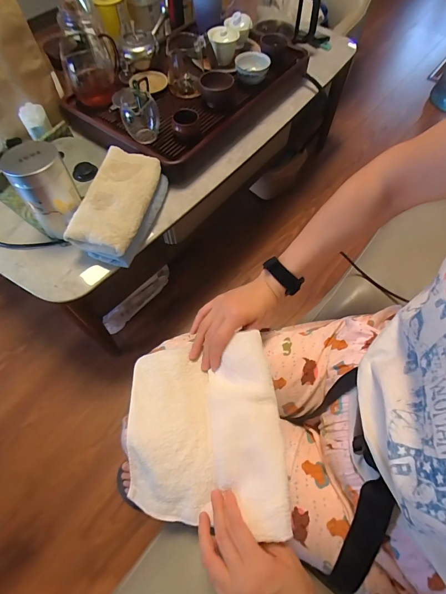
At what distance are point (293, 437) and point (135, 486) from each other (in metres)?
0.22

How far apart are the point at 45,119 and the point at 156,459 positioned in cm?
80.6

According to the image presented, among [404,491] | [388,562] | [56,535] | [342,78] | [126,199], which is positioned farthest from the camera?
[342,78]

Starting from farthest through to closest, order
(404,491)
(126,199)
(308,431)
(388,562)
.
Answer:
(126,199)
(308,431)
(388,562)
(404,491)

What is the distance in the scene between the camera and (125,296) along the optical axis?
831mm

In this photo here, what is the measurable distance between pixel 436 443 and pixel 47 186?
0.64 m

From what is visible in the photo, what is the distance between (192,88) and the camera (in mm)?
803

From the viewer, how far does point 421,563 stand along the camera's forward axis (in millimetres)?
310

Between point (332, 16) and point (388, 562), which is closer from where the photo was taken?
point (388, 562)

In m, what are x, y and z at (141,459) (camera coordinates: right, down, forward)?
(-0.100, 0.201, 0.386)

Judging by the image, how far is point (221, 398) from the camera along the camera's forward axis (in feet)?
1.27

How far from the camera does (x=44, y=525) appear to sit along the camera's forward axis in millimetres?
758

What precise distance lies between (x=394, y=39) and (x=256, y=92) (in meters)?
1.99

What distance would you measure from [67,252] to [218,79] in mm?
543

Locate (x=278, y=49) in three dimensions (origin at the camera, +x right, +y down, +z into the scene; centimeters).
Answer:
(14.7, -66.1, 83.1)

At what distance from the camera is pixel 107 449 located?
2.762 feet

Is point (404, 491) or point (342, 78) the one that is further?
point (342, 78)

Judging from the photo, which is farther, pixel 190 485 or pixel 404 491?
pixel 190 485

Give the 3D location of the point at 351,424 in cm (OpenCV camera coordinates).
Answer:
(14.9, 14.8, 36.1)

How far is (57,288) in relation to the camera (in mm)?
607

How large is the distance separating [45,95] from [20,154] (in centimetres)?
31.2

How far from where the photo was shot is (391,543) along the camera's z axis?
32.6cm

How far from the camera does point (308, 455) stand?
0.41 metres
